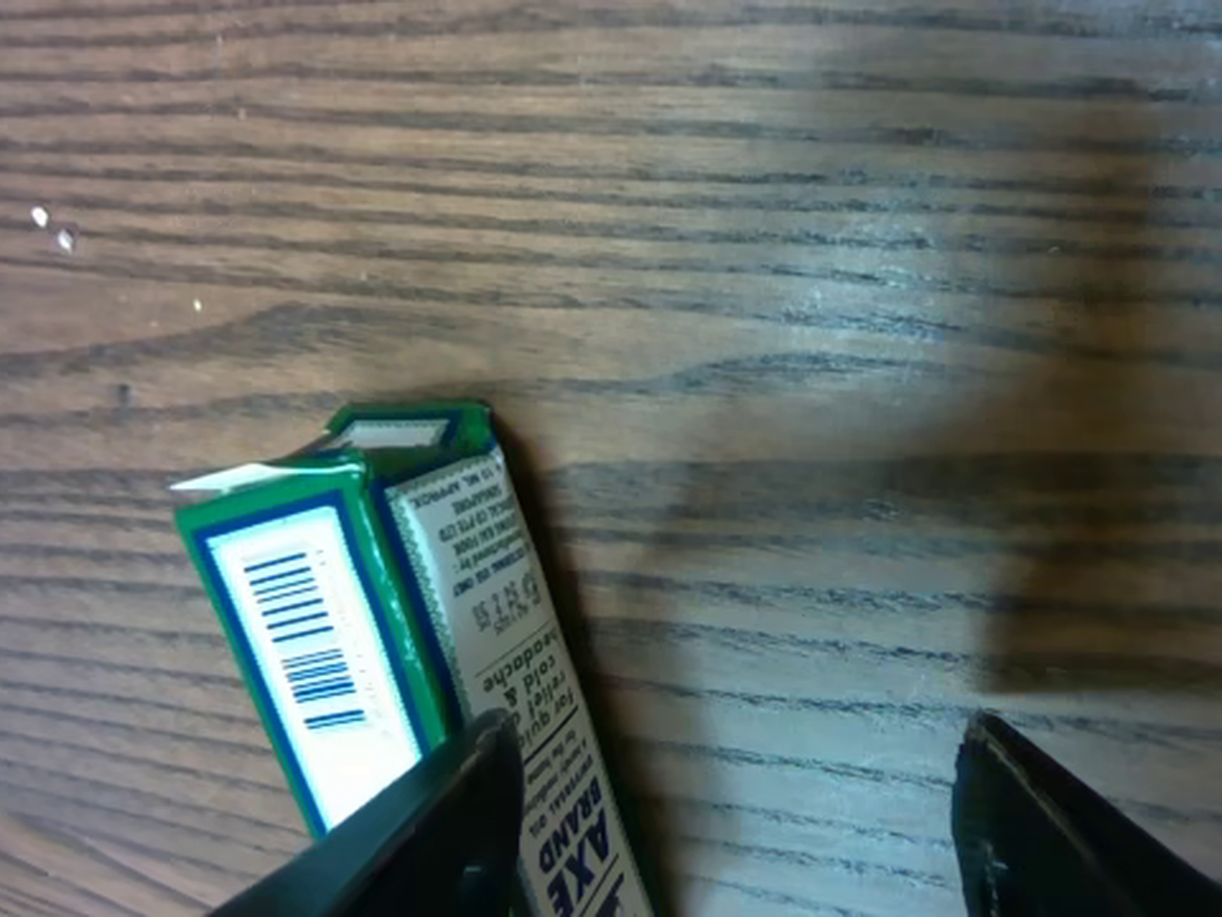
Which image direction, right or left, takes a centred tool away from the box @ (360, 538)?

right

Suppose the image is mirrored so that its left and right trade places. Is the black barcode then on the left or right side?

right

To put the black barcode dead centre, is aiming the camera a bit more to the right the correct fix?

no

